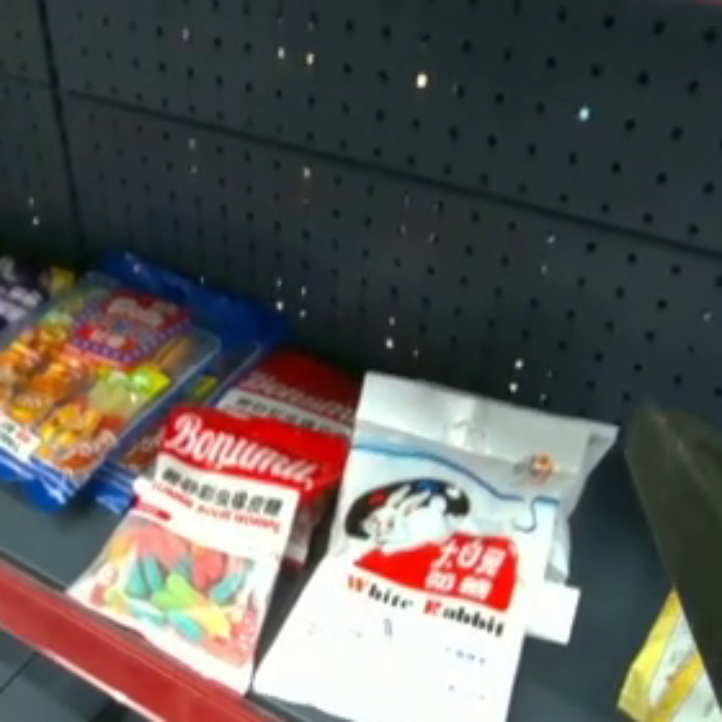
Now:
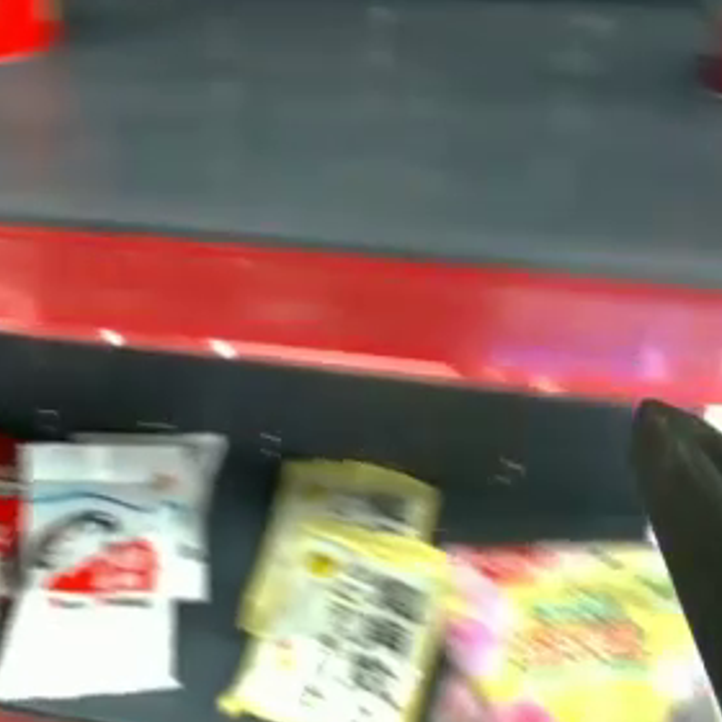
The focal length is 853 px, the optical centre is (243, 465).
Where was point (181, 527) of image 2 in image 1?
[554, 536]
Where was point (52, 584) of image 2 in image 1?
[369, 562]
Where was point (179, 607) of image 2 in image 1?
[525, 643]
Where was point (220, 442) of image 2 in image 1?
[610, 434]
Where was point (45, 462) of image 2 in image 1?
[383, 402]
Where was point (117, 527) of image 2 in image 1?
[471, 512]
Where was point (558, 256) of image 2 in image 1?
out of view
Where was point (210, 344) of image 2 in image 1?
out of view
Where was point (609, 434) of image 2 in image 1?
out of view
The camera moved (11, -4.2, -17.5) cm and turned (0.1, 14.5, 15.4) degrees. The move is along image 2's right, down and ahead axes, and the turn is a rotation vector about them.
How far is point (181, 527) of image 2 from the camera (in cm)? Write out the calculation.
In image 1: (554, 536)
Lens distortion: small
Without the rotation = (554, 536) rotated by (-0.1, -14.5, -15.4) degrees = (335, 481)
Parallax in x = 335 - 181 = 154 px
Pixels from centre = 335 - 243 = 92 px
Depth = (focal length * move right - pixels from centre * move ahead) / parallax = (853 * 11 - 92 * (-17.5)) / 154 = (9383 - (-1610)) / 154 = 10993 / 154 = 71.4 cm
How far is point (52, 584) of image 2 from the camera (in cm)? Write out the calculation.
In image 1: (369, 562)
Lens distortion: small
Without the rotation = (369, 562) rotated by (-0.1, -14.5, -15.4) degrees = (176, 555)
Parallax in x = 176 - 52 = 124 px
Pixels from centre = 176 - 243 = -67 px
Depth = (focal length * move right - pixels from centre * move ahead) / parallax = (853 * 11 - (-67) * (-17.5)) / 124 = (9383 - 1172.5) / 124 = 8210.5 / 124 = 66.2 cm
